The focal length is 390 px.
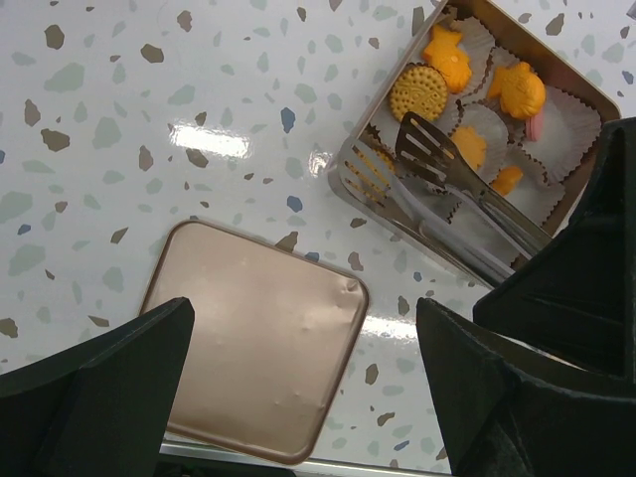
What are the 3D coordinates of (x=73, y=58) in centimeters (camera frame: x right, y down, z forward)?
(-20.5, -14.9, 31.2)

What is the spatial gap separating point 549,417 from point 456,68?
1.078 ft

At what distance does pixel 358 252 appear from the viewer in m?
0.35

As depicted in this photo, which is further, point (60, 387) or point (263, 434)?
point (263, 434)

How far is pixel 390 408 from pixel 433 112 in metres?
0.28

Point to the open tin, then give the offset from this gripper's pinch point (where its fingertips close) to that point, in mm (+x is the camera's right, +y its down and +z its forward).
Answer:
(568, 78), offset (213, -161, 172)

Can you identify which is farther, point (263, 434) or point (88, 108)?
point (263, 434)

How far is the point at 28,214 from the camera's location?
317 millimetres

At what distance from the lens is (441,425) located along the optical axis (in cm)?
11.9

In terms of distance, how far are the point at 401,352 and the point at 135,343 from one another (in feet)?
1.00

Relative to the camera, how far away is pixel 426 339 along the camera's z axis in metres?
0.13

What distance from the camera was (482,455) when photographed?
8.9cm

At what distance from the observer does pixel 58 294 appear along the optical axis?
32.5cm

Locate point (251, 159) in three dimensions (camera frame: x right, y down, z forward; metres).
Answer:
(-0.063, -0.071, 0.336)

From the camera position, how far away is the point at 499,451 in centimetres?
8.1

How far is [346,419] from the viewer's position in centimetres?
36.6

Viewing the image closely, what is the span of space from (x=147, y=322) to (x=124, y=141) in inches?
10.28

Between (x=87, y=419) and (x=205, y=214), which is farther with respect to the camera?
(x=205, y=214)
